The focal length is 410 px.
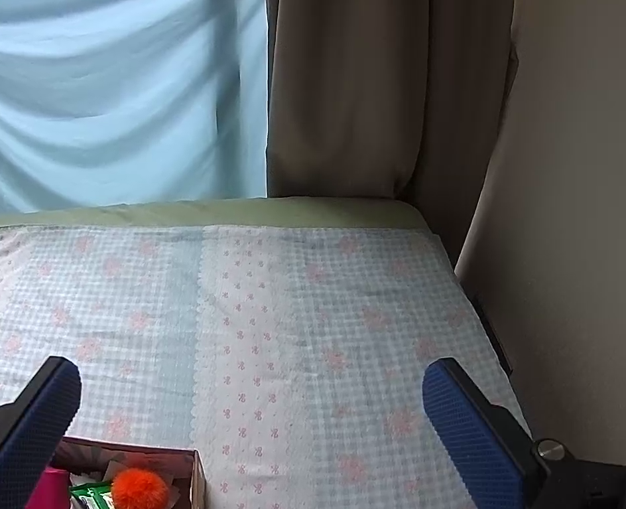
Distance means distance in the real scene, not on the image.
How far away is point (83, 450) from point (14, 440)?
0.49m

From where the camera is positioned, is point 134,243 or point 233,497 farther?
point 134,243

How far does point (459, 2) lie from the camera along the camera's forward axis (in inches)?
28.93

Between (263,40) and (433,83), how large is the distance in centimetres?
45.1

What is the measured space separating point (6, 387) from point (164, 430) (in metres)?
0.32

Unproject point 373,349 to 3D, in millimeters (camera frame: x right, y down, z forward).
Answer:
(108, 164, 697)

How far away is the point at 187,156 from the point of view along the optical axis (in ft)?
3.76

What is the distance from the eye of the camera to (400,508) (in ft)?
1.59

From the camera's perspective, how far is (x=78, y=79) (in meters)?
0.92

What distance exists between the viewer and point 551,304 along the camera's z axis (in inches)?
29.52

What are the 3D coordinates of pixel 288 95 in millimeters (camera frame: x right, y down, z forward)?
(-48, -354, 864)

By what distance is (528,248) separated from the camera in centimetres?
82.9

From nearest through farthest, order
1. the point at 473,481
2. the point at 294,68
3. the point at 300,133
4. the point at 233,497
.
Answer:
the point at 473,481 → the point at 233,497 → the point at 294,68 → the point at 300,133

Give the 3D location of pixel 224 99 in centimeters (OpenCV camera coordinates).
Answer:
(-23.6, -43.0, 105.6)

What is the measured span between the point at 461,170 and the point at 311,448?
758mm

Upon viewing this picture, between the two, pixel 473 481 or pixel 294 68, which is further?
pixel 294 68

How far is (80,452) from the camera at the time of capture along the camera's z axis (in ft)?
1.43

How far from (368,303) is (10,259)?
817mm

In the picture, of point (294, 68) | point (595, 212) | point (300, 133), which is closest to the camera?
point (595, 212)

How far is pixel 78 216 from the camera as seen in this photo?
0.91m

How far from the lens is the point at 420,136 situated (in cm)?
95.1

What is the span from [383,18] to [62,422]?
0.86 metres

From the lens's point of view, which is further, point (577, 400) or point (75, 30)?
point (75, 30)
